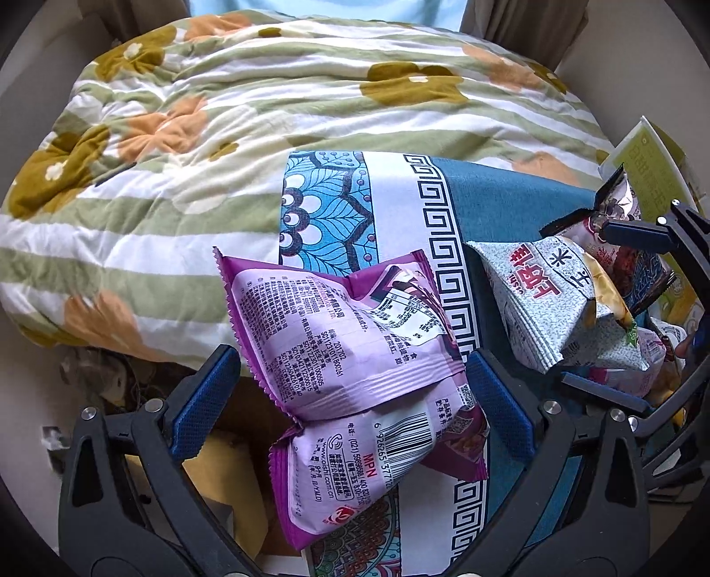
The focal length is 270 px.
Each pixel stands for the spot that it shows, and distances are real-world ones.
range the spot at (449, 167) to the spot at (175, 295):
41.7 centimetres
depth order the spot at (175, 295) vs the spot at (160, 75) - farther:
the spot at (160, 75)
distance camera to the spot at (449, 167):
22.4 centimetres
the spot at (134, 177) range from camera:
39.6 centimetres
viewer distance to the spot at (476, 274):
18.0 centimetres
the spot at (453, 225) range from camera:
19.3 centimetres
sensor-to-spot at (281, 286) distance:
10.4 centimetres
